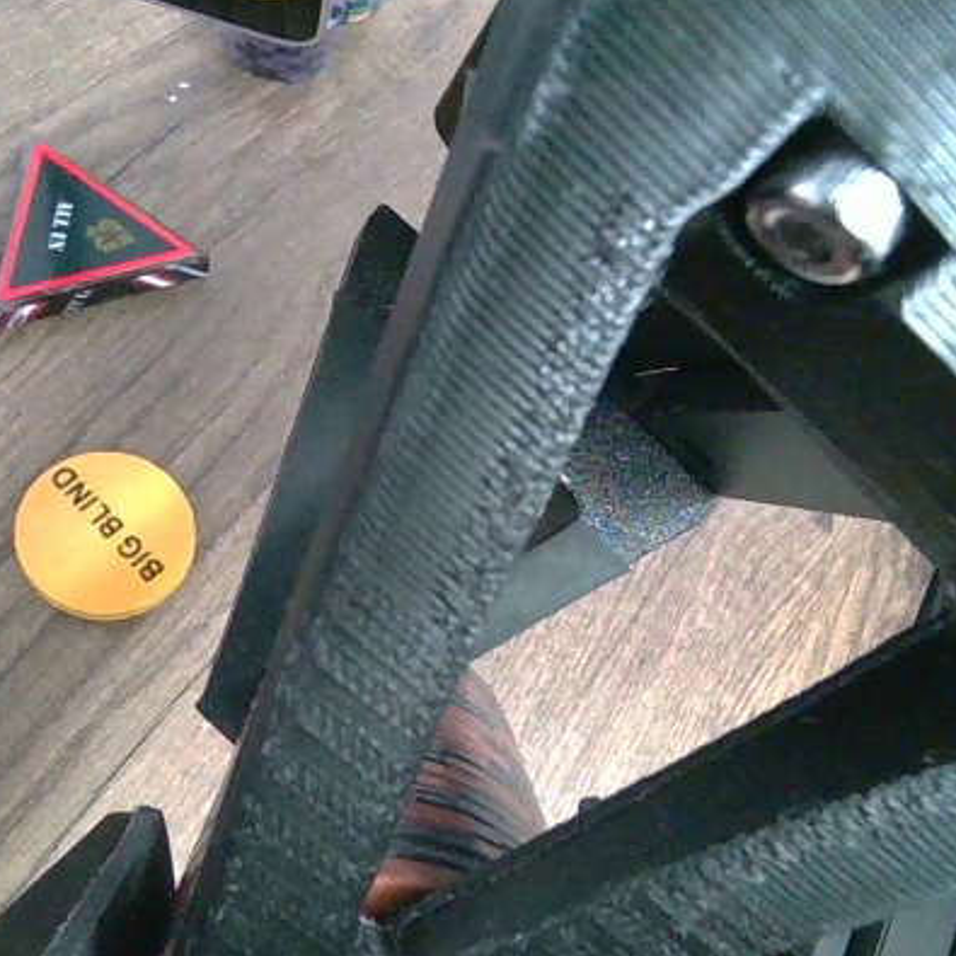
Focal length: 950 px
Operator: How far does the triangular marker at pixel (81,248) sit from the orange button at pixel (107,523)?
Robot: 0.086 m
